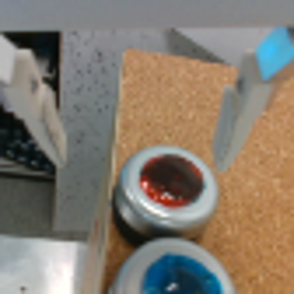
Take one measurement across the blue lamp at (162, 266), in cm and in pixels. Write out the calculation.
Actual span ≈ 5.4 cm
Edge pixels: (124, 266), (222, 266)
Apparent span = 222 − 124 = 98 px
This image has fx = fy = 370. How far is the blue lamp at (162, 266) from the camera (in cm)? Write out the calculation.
Distance from the camera = focal length × actual span / apparent span = 370 × 5.4 / 98 = 20.4 cm
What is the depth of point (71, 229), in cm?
162.8
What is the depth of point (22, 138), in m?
1.742
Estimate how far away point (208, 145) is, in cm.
32.6
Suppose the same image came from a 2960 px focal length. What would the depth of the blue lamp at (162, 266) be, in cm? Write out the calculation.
Distance from the camera = focal length × actual span / apparent span = 2960 × 5.4 / 98 = 163.1 cm
